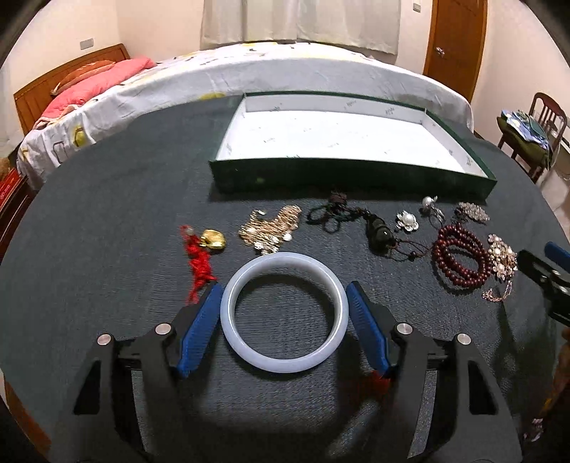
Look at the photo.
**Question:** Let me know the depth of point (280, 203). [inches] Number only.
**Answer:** 7.3

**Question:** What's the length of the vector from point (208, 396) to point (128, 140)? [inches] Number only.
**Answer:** 16.1

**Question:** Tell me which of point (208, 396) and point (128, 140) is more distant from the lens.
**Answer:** point (128, 140)

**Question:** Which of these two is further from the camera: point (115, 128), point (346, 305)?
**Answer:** point (115, 128)

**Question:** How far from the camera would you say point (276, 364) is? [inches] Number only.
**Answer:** 3.6

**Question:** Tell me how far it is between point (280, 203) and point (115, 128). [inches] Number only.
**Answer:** 27.0

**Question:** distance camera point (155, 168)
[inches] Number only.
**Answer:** 9.0

